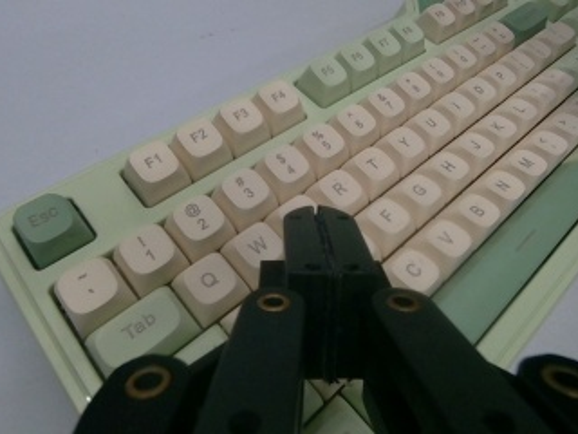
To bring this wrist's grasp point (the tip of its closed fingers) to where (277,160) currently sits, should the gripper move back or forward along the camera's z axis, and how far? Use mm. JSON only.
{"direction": "forward", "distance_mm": 28}

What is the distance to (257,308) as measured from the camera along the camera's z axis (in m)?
0.070

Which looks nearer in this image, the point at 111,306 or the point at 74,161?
the point at 111,306

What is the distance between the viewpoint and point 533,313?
130 millimetres

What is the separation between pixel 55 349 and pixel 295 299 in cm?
7.7

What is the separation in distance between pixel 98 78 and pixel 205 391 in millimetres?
205

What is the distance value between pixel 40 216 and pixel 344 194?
9.8 centimetres

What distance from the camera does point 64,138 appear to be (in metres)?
0.186

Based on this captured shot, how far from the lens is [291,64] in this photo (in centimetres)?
23.5

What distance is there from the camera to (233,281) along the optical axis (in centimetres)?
11.8

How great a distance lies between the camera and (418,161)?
0.158 metres

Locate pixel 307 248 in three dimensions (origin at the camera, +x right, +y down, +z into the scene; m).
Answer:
(0.004, 0.007, 0.085)

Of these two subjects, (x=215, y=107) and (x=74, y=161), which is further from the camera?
(x=74, y=161)

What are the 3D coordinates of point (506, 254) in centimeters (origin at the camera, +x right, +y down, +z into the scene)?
(7.4, 1.3, 13.5)

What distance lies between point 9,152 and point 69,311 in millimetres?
115

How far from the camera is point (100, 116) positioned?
19.6 centimetres

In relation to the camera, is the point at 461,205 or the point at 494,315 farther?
the point at 461,205

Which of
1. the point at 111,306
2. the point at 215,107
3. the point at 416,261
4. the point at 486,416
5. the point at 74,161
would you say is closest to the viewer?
the point at 486,416

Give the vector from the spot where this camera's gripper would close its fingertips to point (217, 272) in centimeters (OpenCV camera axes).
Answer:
(-2.7, 0.9, 0.5)

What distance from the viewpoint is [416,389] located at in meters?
0.054

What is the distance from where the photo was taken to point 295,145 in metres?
0.150

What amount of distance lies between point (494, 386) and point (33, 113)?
0.225m

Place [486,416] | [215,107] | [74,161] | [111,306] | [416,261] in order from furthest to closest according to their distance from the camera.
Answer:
1. [74,161]
2. [215,107]
3. [416,261]
4. [111,306]
5. [486,416]

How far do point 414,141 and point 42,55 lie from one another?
214mm

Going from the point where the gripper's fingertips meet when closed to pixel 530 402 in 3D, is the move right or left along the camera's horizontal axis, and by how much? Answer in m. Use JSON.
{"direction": "right", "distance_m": 0.029}

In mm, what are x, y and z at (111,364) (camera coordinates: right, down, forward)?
(-46, 38, 100)

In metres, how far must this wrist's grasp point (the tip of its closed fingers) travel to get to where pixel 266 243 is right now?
0.018
